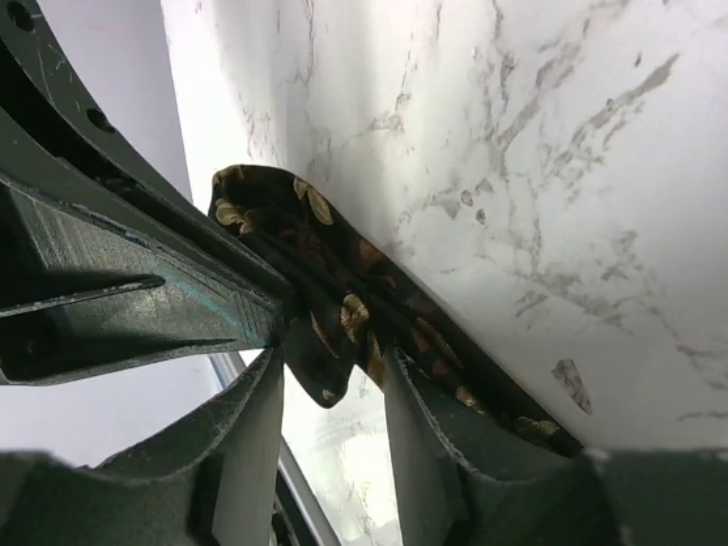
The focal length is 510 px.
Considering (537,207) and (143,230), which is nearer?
(537,207)

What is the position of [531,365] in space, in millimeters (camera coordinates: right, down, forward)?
(35, 19, 108)

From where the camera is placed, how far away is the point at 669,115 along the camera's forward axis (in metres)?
0.071

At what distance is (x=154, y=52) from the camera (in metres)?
0.381

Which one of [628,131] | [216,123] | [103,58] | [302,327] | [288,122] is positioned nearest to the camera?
[628,131]

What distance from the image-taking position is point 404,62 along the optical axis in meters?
0.120

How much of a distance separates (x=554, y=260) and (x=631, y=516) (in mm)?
68

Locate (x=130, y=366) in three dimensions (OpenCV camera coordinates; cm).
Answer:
(-6.7, 2.7, 14.2)

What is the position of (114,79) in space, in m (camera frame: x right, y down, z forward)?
(-0.188, -0.146, 0.377)

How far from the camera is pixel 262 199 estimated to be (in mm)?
183

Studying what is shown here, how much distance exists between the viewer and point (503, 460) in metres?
0.071

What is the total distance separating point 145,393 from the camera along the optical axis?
1.817 feet

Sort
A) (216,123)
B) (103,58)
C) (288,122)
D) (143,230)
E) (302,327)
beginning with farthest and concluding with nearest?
(103,58), (216,123), (288,122), (302,327), (143,230)

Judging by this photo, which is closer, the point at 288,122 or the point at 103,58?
the point at 288,122

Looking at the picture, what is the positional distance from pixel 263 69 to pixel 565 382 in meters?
0.161

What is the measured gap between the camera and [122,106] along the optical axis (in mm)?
388

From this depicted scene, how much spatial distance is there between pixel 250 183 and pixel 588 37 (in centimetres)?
12.8

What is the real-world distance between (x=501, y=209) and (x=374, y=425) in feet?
0.382

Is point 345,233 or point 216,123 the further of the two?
point 216,123

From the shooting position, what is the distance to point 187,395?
1.919 feet

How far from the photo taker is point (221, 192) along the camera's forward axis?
7.02 inches

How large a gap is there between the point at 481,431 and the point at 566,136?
51mm

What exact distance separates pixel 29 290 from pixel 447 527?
12.8 centimetres
